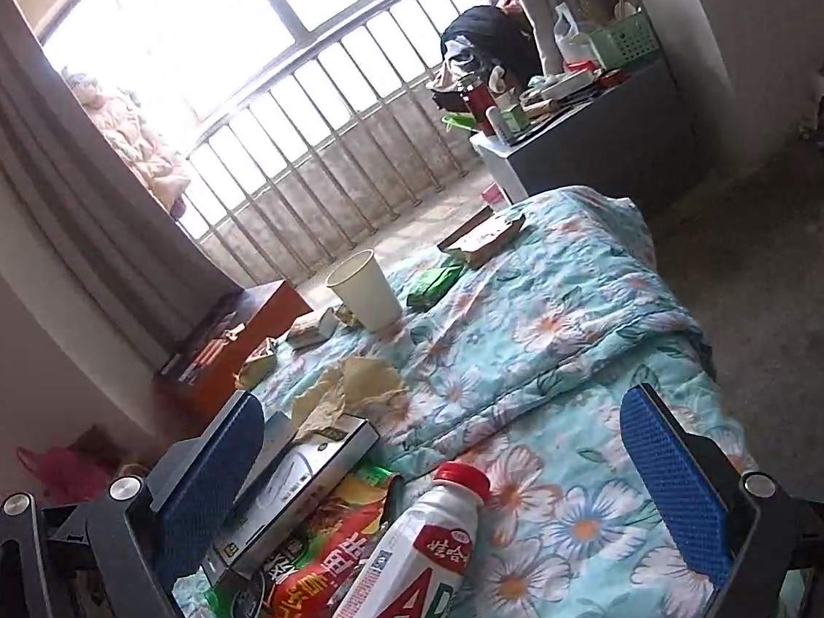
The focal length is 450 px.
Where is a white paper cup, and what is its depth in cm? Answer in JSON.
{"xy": [360, 284], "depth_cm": 53.4}
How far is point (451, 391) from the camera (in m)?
0.41
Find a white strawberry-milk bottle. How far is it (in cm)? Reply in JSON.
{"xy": [397, 611], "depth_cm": 20.7}
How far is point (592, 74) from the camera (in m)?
1.12
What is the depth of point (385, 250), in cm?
229.6
